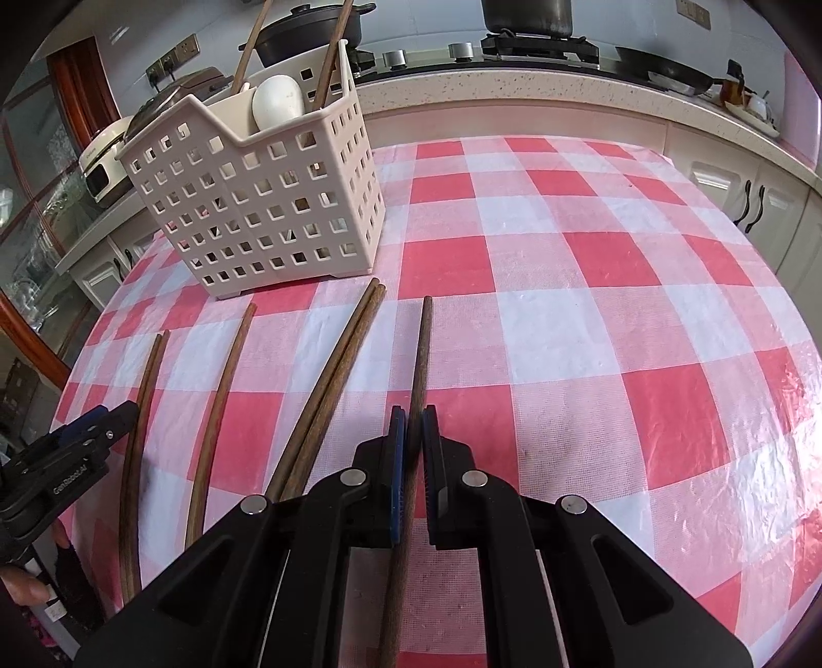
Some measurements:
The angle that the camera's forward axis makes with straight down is 40 deg.
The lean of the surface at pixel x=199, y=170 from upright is 2 deg.
